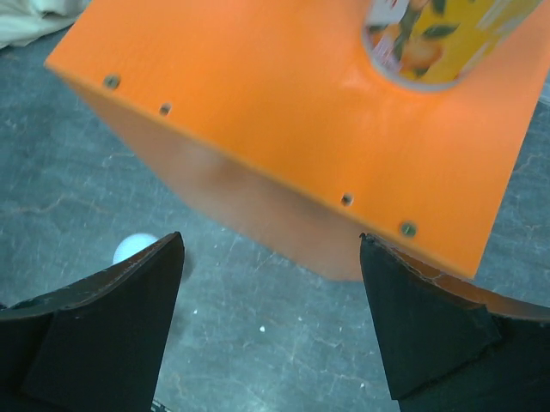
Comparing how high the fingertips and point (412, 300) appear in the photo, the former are higher.
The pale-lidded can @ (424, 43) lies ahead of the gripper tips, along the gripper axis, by 6.3 cm.
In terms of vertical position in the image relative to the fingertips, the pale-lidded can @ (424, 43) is further up.
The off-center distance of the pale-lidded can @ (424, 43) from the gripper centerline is 6.7 cm to the right.
